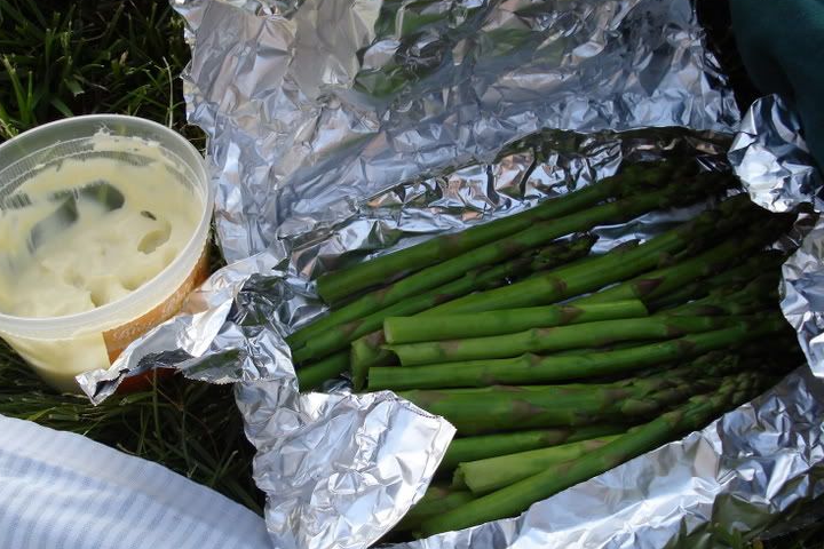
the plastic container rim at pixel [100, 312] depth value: 584 millimetres.
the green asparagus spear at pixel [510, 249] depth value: 620 millimetres.
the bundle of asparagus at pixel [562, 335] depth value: 586 millimetres.
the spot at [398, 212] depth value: 647 millimetres.
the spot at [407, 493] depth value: 539 millimetres.
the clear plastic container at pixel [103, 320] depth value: 589 millimetres.
